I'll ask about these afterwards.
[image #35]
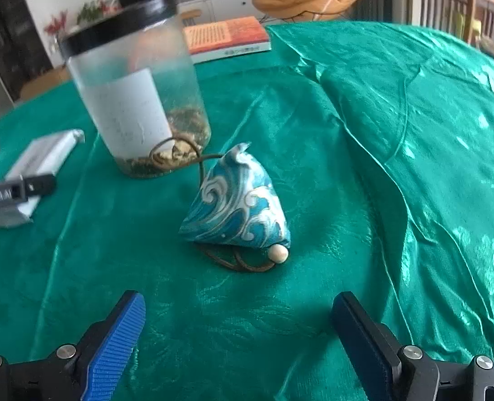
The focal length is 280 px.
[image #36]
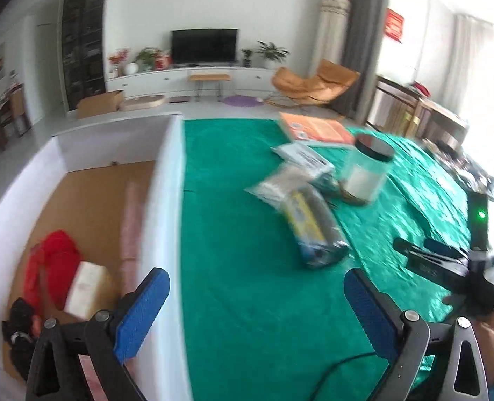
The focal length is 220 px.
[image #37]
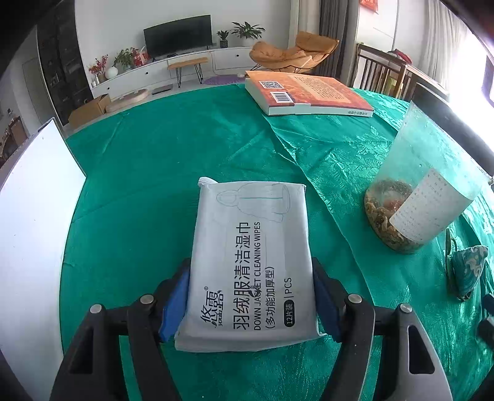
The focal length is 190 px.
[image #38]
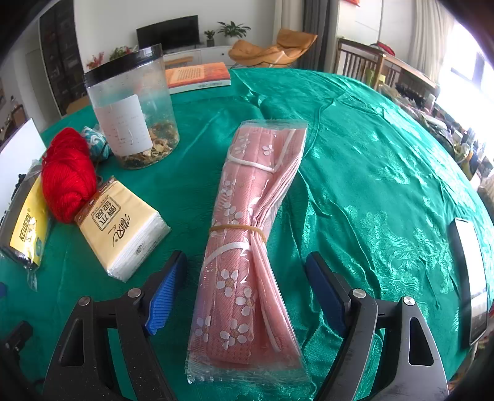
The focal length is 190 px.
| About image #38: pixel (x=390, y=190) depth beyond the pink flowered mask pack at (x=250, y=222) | 5.4 centimetres. |
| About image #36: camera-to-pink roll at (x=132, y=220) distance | 30.6 centimetres. |
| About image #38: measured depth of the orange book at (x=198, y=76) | 32.2 centimetres. |
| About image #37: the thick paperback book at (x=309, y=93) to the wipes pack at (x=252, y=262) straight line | 28.5 centimetres. |
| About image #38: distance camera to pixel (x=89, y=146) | 16.2 centimetres. |
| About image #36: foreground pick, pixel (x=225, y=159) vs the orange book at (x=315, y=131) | Pixel (x=225, y=159). |
